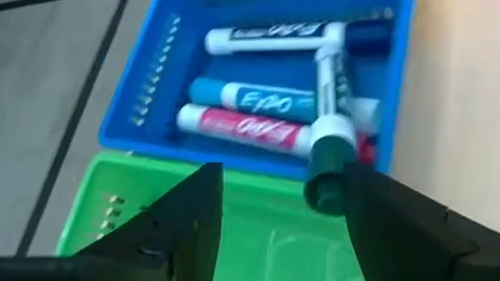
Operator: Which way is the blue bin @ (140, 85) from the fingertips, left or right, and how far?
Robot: Left by 0.07 m.
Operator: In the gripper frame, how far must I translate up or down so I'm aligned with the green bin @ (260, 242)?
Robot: Down by 0.08 m.
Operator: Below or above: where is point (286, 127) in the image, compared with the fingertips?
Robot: Above.
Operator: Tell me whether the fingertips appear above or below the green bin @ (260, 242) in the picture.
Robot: Above.
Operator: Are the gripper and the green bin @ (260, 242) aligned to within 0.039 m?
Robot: No.
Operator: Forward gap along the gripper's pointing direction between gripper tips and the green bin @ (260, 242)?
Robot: 0.07 m.
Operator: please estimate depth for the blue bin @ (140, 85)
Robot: 0.23 m.
